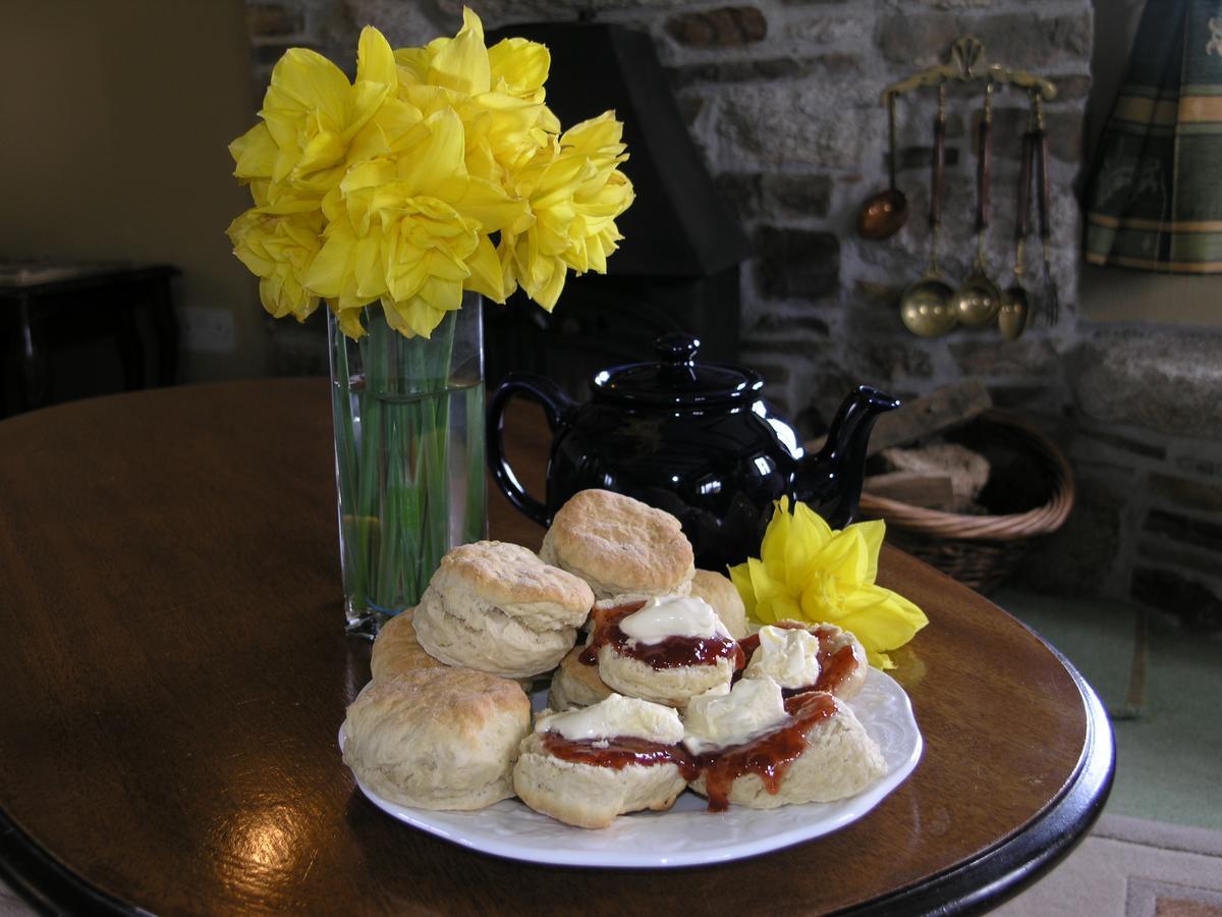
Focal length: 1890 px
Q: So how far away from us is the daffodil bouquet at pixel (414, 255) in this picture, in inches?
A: Maybe 34.9 in.
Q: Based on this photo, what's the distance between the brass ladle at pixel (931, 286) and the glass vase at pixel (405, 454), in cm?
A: My estimate is 128.7 cm.
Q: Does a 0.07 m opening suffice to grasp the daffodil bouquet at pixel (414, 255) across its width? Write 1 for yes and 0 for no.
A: 0
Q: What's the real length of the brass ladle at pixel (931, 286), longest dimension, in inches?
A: close to 11.2 in
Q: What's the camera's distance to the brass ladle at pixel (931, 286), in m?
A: Close to 2.153 m.
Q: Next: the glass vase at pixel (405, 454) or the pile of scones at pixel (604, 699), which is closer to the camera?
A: The pile of scones is closer.
